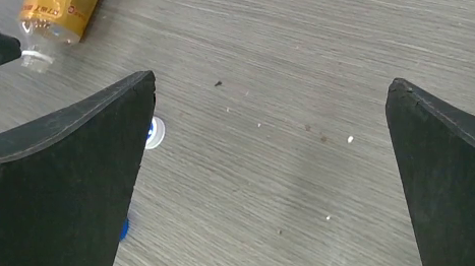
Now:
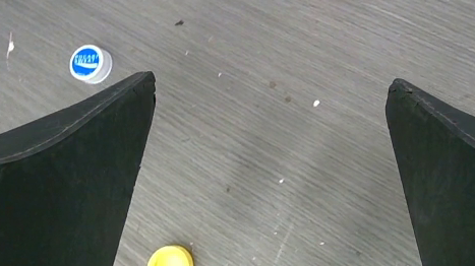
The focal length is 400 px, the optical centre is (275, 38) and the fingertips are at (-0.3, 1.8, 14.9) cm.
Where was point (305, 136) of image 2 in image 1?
[344, 172]
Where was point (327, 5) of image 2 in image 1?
[346, 47]
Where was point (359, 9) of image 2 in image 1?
[377, 46]
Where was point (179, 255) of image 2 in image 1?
out of view
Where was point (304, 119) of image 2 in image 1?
[341, 155]
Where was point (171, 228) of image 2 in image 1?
out of view
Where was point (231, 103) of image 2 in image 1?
[272, 149]
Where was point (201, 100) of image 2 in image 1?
[246, 150]
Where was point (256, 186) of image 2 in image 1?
[306, 225]
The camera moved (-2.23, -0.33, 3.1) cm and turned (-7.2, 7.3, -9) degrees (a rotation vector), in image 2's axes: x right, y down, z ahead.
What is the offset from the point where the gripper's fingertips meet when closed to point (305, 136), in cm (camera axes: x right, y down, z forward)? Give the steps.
In image 1: (344, 172)
Lens distortion: small
With the camera's turn undone = (344, 172) rotated by (7.2, -7.3, 9) degrees = (274, 122)
Disparity in x = 274 - 305 = -31 px
Pixels from centre = 274 - 275 = -1 px
Depth = (focal length * move right - pixels from centre * move ahead) / disparity = (400 * (-2.23) - (-1) * 3.1) / (-31) = (-892 - (-3.1)) / (-31) = -888.9 / (-31) = 28.7 cm
Right of the camera = (x - centre x) * depth / focal length = (305 - 275) * 28.7 / 400 = 2.2 cm
Down from the camera = (y - centre y) * depth / focal length = (136 - 38) * 28.7 / 400 = 7.0 cm
Offset = (right, down, depth) - fingertips = (2.2, 7.0, 28.7) - (-0.3, 1.8, 14.9) = (2.5, 5.2, 13.8) cm
Between the fingers? no
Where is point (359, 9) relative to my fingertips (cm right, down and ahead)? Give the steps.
In image 1: (377, 46)
Lens distortion: small
With the camera's turn undone = (377, 46) rotated by (7.2, -7.3, 9) degrees = (326, 8)
Disparity in x = 326 - 359 = -33 px
Pixels from centre = 326 - 275 = 51 px
Depth = (focal length * move right - pixels from centre * move ahead) / disparity = (400 * (-2.23) - 51 * 3.1) / (-33) = (-892 - 158.1) / (-33) = -1050.1 / (-33) = 31.8 cm
Right of the camera = (x - centre x) * depth / focal length = (359 - 275) * 31.8 / 400 = 6.7 cm
Down from the camera = (y - centre y) * depth / focal length = (9 - 38) * 31.8 / 400 = -2.3 cm
Offset = (right, down, depth) - fingertips = (6.7, -2.3, 31.8) - (-0.3, 1.8, 14.9) = (7.0, -4.1, 16.9) cm
Between the fingers? no
